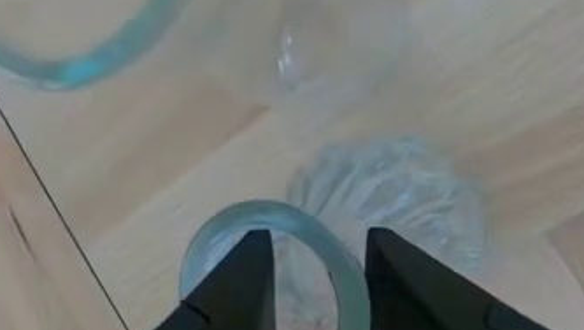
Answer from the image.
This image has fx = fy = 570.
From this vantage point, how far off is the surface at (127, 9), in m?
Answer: 0.233 m
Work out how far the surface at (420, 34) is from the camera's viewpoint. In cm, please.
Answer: 19.7 cm
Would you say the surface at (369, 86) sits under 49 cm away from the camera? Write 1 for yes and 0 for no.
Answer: 1
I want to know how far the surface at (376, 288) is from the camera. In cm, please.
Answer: 9.6 cm
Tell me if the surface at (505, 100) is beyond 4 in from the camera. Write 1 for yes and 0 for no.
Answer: 1
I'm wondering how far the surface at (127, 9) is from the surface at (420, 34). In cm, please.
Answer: 11.9 cm
